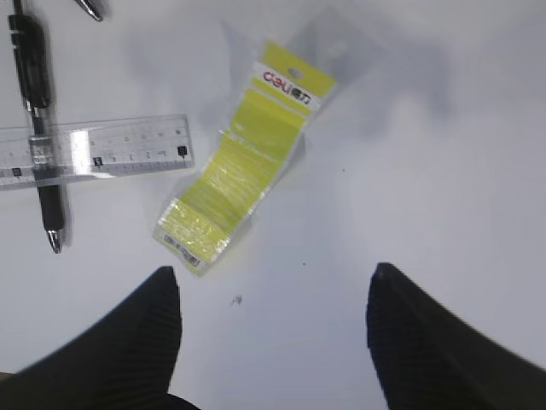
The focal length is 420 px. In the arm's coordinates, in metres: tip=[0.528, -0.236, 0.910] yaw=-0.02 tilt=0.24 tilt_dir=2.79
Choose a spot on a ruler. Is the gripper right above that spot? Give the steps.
Ruler: pixel (150, 144)
Spot straight below the gripper: (315, 165)
Offset right in the picture ≈ -0.095 m
Offset up in the picture ≈ 0.007 m
Picture right, in the arm's axes = (cos(yaw), sin(yaw)) = (cos(-0.02), sin(-0.02)) = (1.000, -0.020)
Picture up, in the arm's axes = (-sin(yaw), cos(yaw)) = (0.020, 1.000)
Move = offset right × picture right + offset up × picture up = -0.095 × (1.000, -0.020) + 0.007 × (0.020, 1.000) = (-0.095, 0.009) m
New position = tip + move = (0.528, -0.236) + (-0.095, 0.009) = (0.433, -0.227) m
Length of the move = √((-0.095)² + 0.009²) = 0.095 m
Lined up (within 0.02 m)? 0.095 ≥ 0.02, so no
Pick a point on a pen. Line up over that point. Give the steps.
Pen: pixel (27, 36)
Spot straight below the gripper: (315, 165)
Offset right in the picture ≈ -0.159 m
Offset up in the picture ≈ 0.065 m
Picture right, in the arm's axes = (cos(yaw), sin(yaw)) = (cos(-0.02), sin(-0.02)) = (1.000, -0.020)
Picture up, in the arm's axes = (-sin(yaw), cos(yaw)) = (0.020, 1.000)
Move = offset right × picture right + offset up × picture up = -0.159 × (1.000, -0.020) + 0.065 × (0.020, 1.000) = (-0.158, 0.068) m
New position = tip + move = (0.528, -0.236) + (-0.158, 0.068) = (0.370, -0.168) m
Length of the move = √((-0.158)² + 0.068²) = 0.172 m
Already lined up (within 0.02 m)? 0.172 ≥ 0.02, so no
